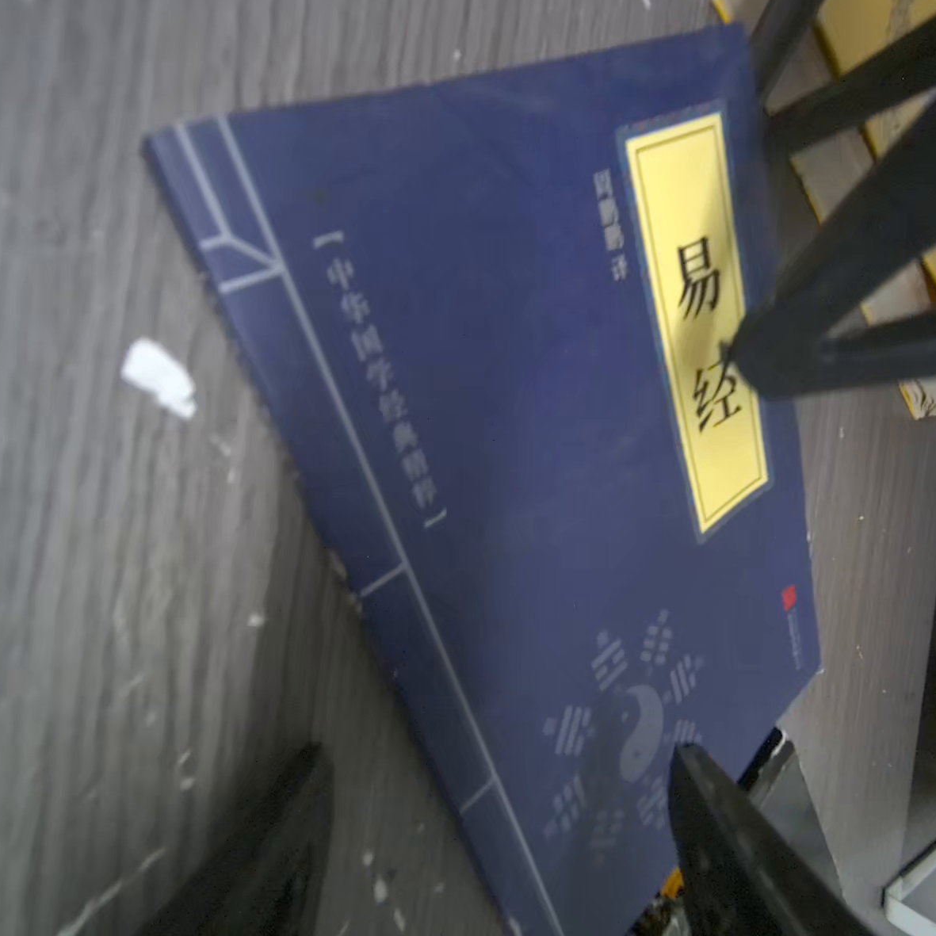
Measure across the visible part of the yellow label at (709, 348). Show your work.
Actual size ≈ 9.3 cm
Endpoints: (672, 125), (736, 507)
Size in pixels = √((736 - 672)² + (507 - 125)²) = 387 px
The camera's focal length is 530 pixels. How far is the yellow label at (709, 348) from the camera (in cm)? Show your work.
Depth = focal length · actual size / size in pixels = 530 · 9.3 / 387 = 12.7 cm
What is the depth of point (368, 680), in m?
0.101
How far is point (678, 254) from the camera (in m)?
0.126
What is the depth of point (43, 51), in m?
0.069
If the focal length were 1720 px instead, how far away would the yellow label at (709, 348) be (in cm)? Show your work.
Depth = focal length · actual size / size in pixels = 1720 · 9.3 / 387 = 41.3 cm
